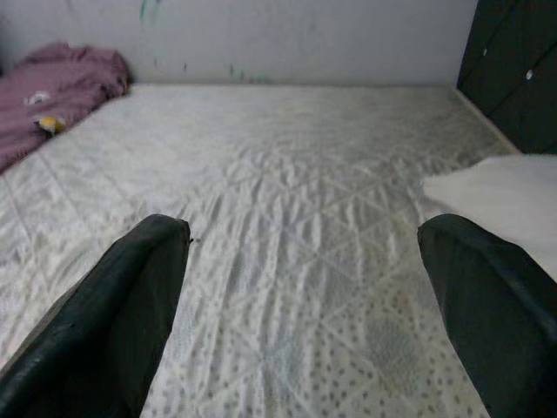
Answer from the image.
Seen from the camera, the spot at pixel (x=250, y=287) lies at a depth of 21.5 inches.
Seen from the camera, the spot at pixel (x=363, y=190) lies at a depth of 29.8 inches.
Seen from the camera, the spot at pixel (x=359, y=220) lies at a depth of 26.6 inches.
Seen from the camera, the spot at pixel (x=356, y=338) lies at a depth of 18.6 inches.
